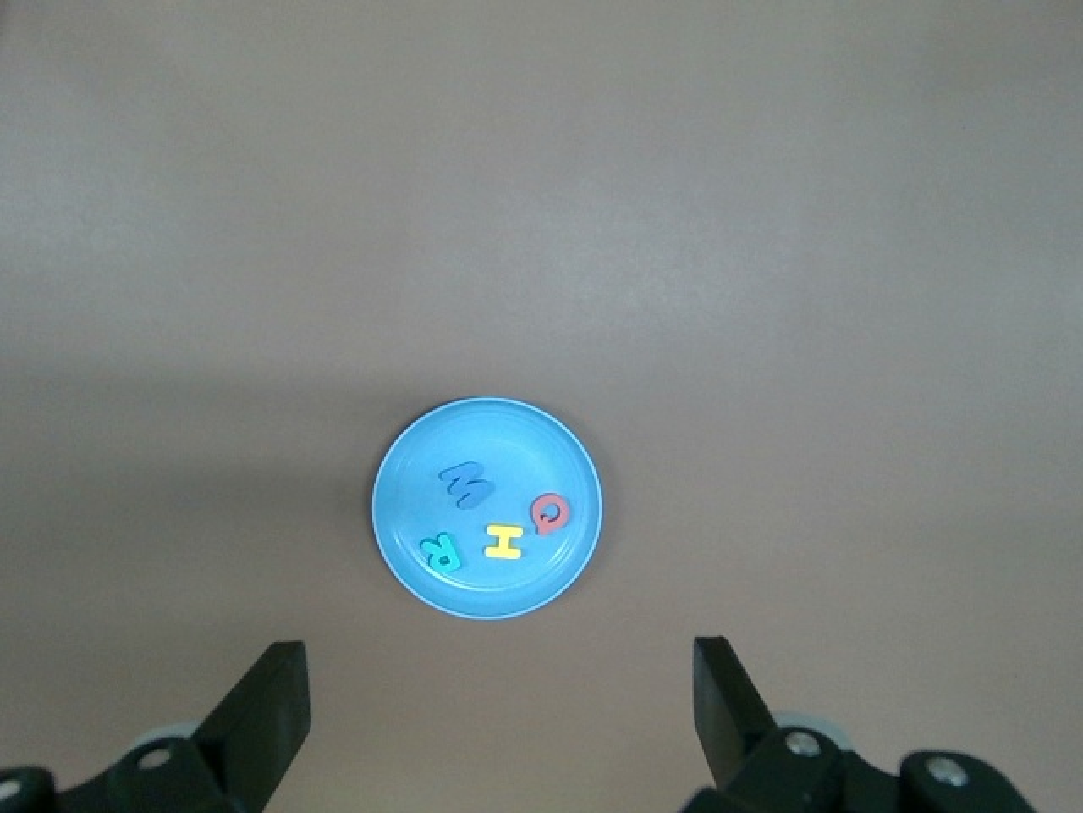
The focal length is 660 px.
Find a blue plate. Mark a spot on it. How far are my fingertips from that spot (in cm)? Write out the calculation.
Where the fingertips would meet: at (501, 647), depth ≈ 16.4 cm
Blue plate: at (486, 492), depth ≈ 57.9 cm
Ahead = object depth - fingertip depth = 57.9 - 16.4 = 41.5 cm
Right of the fingertips ≈ -4.1 cm
Down from the fingertips ≈ 1.3 cm
Total distance = √(ahead² + right² + down²) = √(41.5² + (-4.1)² + 1.3²) = 41.7 cm
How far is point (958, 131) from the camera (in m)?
0.569
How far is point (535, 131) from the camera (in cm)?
54.7
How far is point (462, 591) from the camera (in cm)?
58.3
